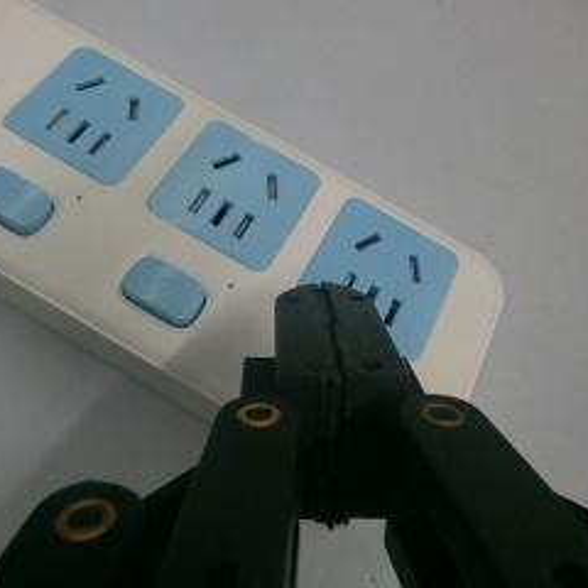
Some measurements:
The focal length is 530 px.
The distance between the camera and the small blue button at pixel <162, 290> comes out to 122 mm.
Judging by eye, the power strip is 129 mm from the camera.
The physical width of the small blue button at pixel <162, 290> comes out to 11 mm.
End to end, the small blue button at pixel <162, 290> spans about 19 mm.
